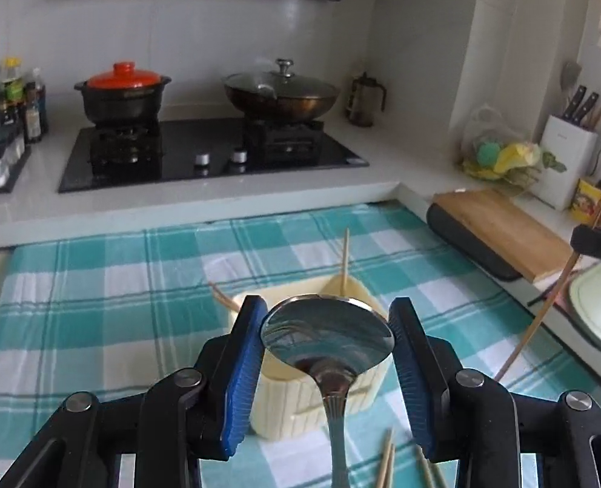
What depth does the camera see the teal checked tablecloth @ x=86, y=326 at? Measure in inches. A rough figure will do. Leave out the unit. 19
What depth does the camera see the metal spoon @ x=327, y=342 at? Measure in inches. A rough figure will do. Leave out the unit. 4
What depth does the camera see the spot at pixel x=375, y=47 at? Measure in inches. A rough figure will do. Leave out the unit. 48
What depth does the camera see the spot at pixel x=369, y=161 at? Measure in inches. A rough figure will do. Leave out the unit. 39
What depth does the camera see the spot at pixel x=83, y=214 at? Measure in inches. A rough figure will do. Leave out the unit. 24
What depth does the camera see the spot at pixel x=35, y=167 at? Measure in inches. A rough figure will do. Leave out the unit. 29
